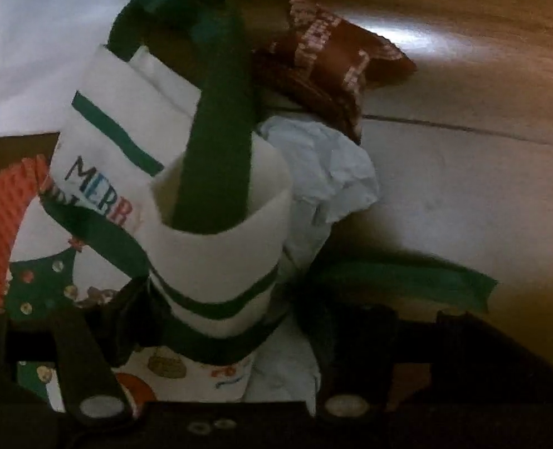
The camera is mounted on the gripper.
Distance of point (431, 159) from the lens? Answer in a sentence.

The depth of point (431, 159) is 164 millimetres.

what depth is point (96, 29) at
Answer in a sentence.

The range from the camera to point (96, 29) is 164 millimetres.

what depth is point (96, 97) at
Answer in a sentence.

The image puts point (96, 97) at a depth of 164 millimetres.

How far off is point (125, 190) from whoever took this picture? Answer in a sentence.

Measured from the camera, point (125, 190) is 167 millimetres away.

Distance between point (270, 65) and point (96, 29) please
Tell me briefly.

Straight-line distance, point (270, 65) to point (96, 29): 88 millimetres.

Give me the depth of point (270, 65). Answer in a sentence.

The image puts point (270, 65) at a depth of 150 millimetres.

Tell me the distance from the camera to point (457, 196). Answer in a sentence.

In this image, the depth of point (457, 196) is roughly 165 millimetres.

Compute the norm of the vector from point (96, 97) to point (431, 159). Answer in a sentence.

Point (96, 97) and point (431, 159) sit about 148 millimetres from each other.

